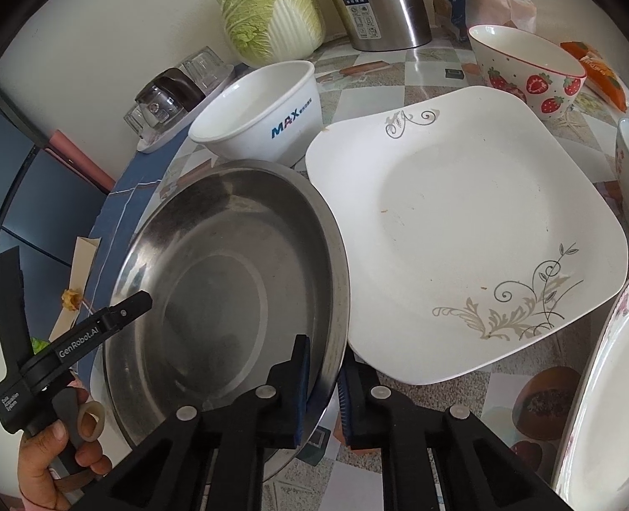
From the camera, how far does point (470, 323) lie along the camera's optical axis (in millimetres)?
95

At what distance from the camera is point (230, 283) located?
0.178 metres

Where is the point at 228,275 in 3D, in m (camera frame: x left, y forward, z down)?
(0.064, 0.182, 0.014)

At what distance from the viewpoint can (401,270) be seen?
128mm

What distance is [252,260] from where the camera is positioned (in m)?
0.177

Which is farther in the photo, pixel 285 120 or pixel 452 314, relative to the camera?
pixel 285 120

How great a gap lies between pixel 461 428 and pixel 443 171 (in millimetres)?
143

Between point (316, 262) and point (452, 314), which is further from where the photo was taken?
point (316, 262)

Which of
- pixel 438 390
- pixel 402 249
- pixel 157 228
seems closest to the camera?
pixel 438 390

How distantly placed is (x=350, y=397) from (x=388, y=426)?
18 mm

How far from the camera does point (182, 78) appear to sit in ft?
1.059

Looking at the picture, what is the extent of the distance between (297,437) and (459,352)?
0.068 m

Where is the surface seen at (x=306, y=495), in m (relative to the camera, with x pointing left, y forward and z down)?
(0.006, 0.095, 0.130)

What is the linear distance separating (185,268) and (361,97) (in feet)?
0.760

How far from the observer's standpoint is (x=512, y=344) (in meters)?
0.076

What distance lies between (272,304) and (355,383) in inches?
3.39

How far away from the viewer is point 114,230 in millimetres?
330

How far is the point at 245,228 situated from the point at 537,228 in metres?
0.197

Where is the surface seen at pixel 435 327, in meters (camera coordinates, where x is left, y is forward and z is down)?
(-0.052, 0.099, 0.030)

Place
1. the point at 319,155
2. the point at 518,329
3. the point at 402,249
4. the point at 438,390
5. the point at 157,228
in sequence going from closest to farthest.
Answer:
the point at 518,329, the point at 438,390, the point at 402,249, the point at 319,155, the point at 157,228

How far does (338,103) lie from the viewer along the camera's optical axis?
22.6 cm

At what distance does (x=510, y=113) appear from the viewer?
119mm

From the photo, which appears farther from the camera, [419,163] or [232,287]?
[232,287]
